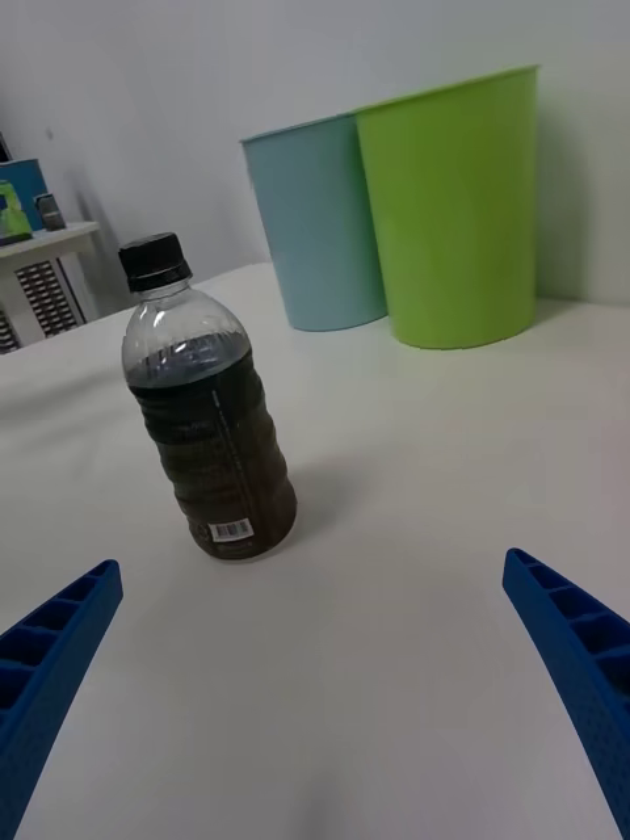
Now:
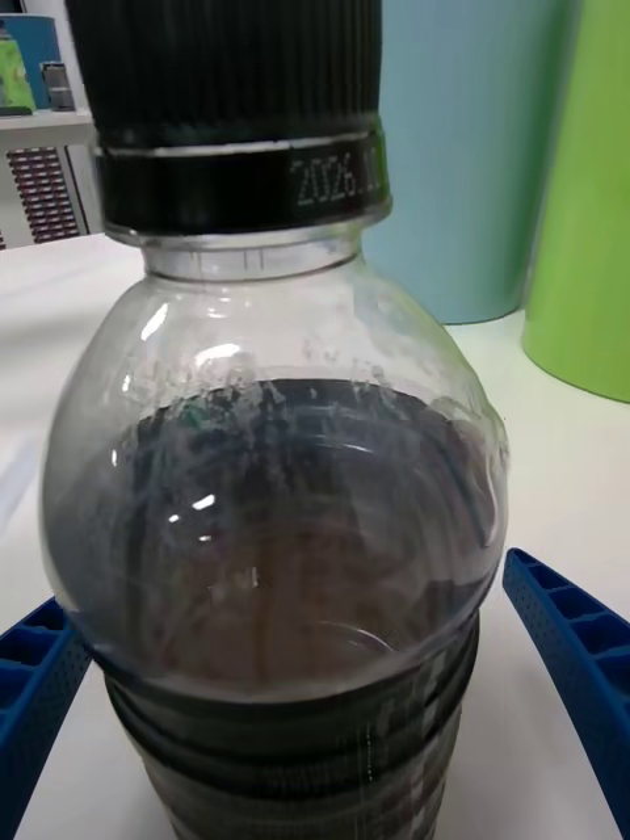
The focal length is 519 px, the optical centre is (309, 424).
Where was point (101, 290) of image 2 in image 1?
[110, 355]
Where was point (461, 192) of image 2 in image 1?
[326, 245]
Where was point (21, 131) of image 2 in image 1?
[25, 253]
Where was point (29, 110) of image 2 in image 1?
[29, 235]
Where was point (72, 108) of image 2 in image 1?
[63, 226]
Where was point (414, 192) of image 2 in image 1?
[298, 251]
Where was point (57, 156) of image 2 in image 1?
[50, 265]
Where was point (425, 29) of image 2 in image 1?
[279, 160]
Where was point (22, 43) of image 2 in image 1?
[16, 184]
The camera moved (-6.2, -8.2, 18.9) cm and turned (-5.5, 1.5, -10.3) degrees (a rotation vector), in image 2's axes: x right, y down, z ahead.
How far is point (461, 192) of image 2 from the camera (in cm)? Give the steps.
Same point in image 1: (326, 245)
Lens distortion: small
Corrected for the turn = (326, 245) rotated by (5.5, -1.5, 10.3) degrees = (350, 193)
Parallax in x = 350 − 461 = -111 px
Pixels from centre = 350 − 309 = 41 px
Depth = (focal length × move right − pixels from centre × move ahead) / parallax = (519 × (-6.2) − 41 × 18.9) / (-111) = (-3217.8 − 774.9) / (-111) = -3992.7 / (-111) = 36.0 cm
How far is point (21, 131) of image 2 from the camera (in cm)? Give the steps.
Same point in image 1: (25, 253)
Lens distortion: small
Corrected for the turn = (25, 253) rotated by (5.5, -1.5, 10.3) degrees = (37, 140)
Parallax in x = 37 − 21 = 16 px
Pixels from centre = 37 − 309 = -272 px
Depth = (focal length × move right − pixels from centre × move ahead) / parallax = (519 × (-6.2) − (-272) × 18.9) / 16 = (-3217.8 − (-5140.8)) / 16 = 1923 / 16 = 120.2 cm
